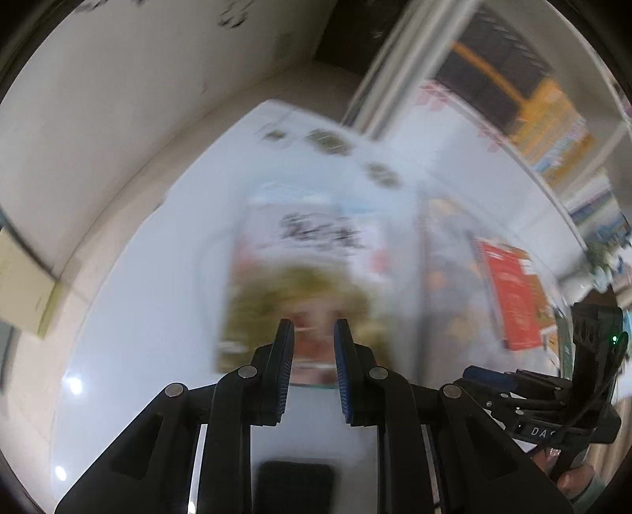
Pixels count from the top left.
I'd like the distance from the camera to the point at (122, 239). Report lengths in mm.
861 millimetres

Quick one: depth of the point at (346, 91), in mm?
2507 millimetres

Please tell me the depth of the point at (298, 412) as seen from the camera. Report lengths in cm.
18.6 centimetres

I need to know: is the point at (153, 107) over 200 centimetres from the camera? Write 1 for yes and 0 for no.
0

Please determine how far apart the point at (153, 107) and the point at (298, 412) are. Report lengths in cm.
146.0 centimetres

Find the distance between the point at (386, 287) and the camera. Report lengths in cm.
27.9 centimetres

